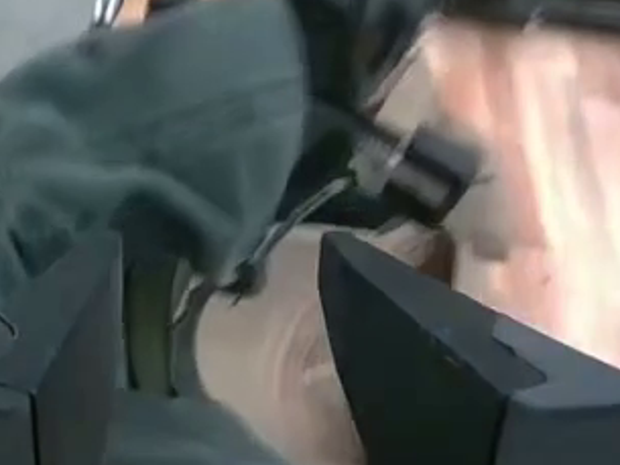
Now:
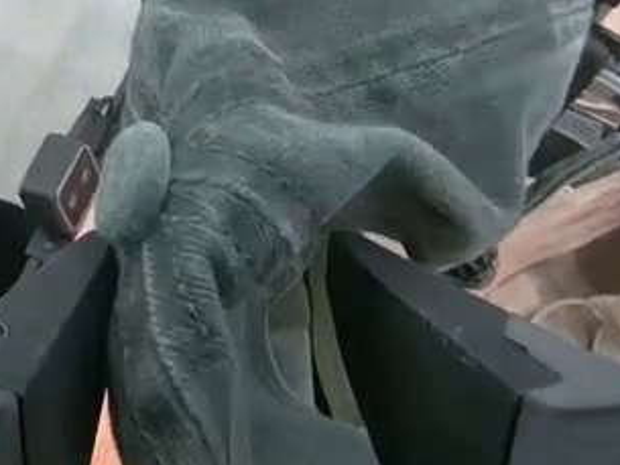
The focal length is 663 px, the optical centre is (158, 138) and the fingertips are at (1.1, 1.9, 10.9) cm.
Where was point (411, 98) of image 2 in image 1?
[169, 155]
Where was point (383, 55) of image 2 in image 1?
[148, 129]
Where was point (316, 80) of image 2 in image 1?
[105, 145]
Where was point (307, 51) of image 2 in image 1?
[98, 127]
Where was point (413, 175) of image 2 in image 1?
[166, 202]
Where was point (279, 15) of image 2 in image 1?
[77, 104]
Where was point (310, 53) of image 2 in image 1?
[99, 128]
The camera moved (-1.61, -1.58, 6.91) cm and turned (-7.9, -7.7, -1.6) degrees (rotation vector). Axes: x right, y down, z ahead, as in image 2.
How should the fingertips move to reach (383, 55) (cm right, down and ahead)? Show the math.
Same point in image 1: (148, 129)
Lens distortion: small
Without the rotation = (148, 129) rotated by (7.9, 7.7, 1.6) degrees = (240, 37)
Disparity in x = 240 − 383 = -143 px
Pixels from centre = 240 − 158 = 82 px
Depth = (focal length × move right − pixels from centre × move ahead) / disparity = (663 × (-1.61) − 82 × 6.91) / (-143) = (-1067.43 − 566.62) / (-143) = -1634.05 / (-143) = 11.4 cm
Right of the camera = (x − centre x) × depth / focal length = (383 − 158) × 11.4 / 663 = 3.9 cm
Down from the camera = (y − centre y) × depth / focal length = (55 − 138) × 11.4 / 663 = -1.4 cm
Offset = (right, down, depth) − fingertips = (3.9, -1.4, 11.4) − (1.1, 1.9, 10.9) = (2.8, -3.3, 0.5) cm
Between the fingers? no
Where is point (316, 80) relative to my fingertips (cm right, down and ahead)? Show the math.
Same point in image 1: (105, 145)
Lens distortion: small
Without the rotation = (105, 145) rotated by (7.9, 7.7, 1.6) degrees = (195, 53)
Disparity in x = 195 − 316 = -121 px
Pixels from centre = 195 − 158 = 37 px
Depth = (focal length × move right − pixels from centre × move ahead) / disparity = (663 × (-1.61) − 37 × 6.91) / (-121) = (-1067.43 − 255.67) / (-121) = -1323.1 / (-121) = 10.9 cm
Right of the camera = (x − centre x) × depth / focal length = (316 − 158) × 10.9 / 663 = 2.6 cm
Down from the camera = (y − centre y) × depth / focal length = (80 − 138) × 10.9 / 663 = -1.0 cm
Offset = (right, down, depth) − fingertips = (2.6, -1.0, 10.9) − (1.1, 1.9, 10.9) = (1.5, -2.9, 0.0) cm
Between the fingers? no
